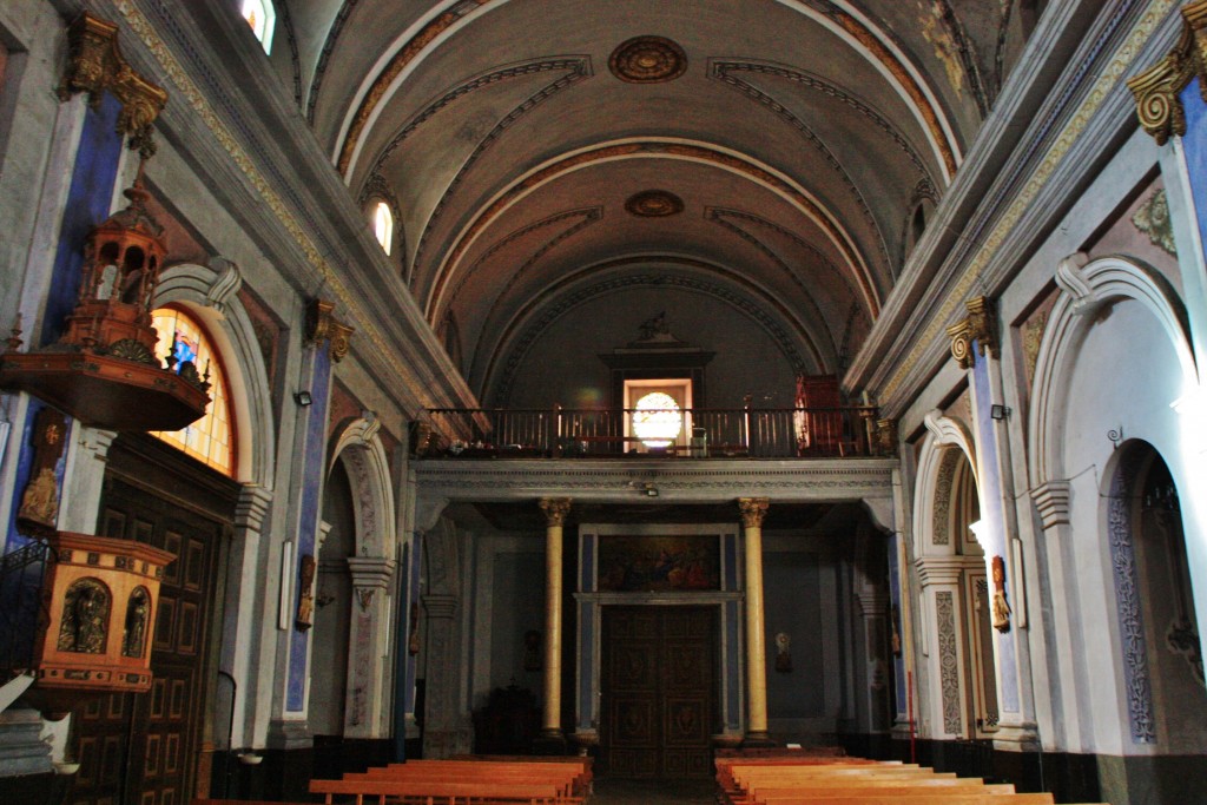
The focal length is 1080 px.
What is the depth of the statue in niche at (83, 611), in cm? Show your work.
Edge pixels: (90, 577), (80, 653)
Physical size ~ 39.3 cm
Size in the image = sqrt((90 - 80)**2 + (653 - 577)**2) = 77 px
Distance = focal length * physical size / size in the image = 1080 * 39.3 / 77 = 551.2 cm
